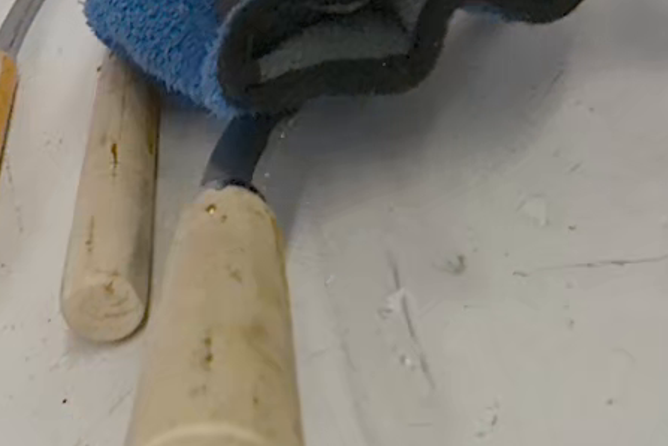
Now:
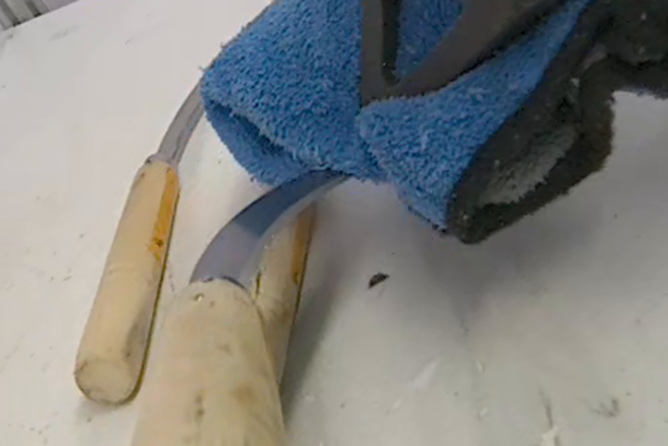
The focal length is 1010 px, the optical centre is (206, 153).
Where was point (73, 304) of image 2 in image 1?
out of view
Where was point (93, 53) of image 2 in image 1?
out of view
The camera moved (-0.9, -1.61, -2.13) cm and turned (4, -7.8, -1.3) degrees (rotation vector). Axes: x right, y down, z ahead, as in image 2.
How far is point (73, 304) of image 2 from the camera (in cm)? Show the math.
Match in image 1: out of view, so can't triangulate
Depth by eye ≈ 44.6 cm
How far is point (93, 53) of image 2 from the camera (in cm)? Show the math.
Match in image 1: out of view, so can't triangulate
Depth by eye ≈ 69.1 cm
